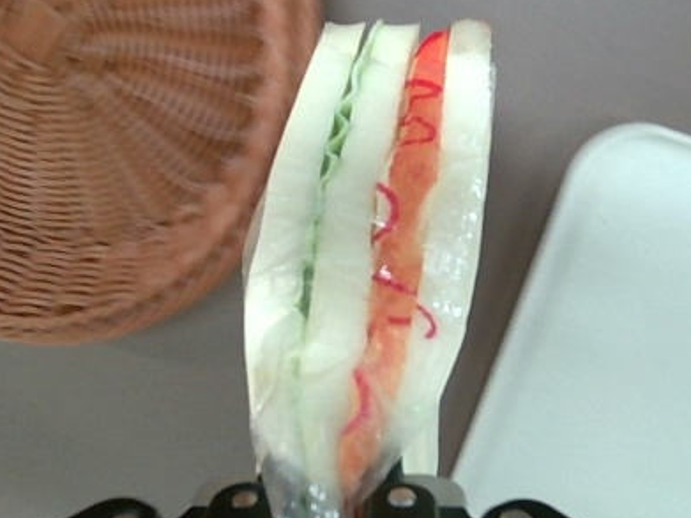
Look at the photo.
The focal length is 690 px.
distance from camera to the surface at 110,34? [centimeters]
33.4 centimeters
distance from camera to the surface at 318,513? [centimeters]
12.4 centimeters
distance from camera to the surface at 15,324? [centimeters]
34.4 centimeters
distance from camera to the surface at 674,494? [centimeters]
37.0 centimeters
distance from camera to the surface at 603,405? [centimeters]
36.3 centimeters
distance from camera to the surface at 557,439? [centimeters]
37.3 centimeters
